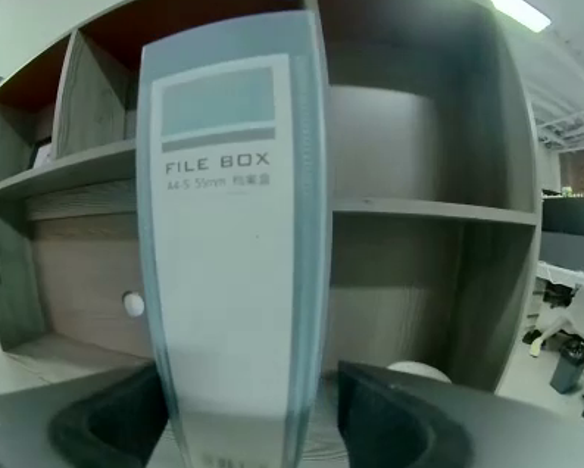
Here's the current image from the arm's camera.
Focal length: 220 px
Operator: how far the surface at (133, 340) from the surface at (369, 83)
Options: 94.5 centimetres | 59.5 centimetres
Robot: 59.5 centimetres
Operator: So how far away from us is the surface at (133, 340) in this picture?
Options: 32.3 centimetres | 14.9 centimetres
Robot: 32.3 centimetres
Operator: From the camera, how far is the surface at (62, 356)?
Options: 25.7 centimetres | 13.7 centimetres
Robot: 25.7 centimetres
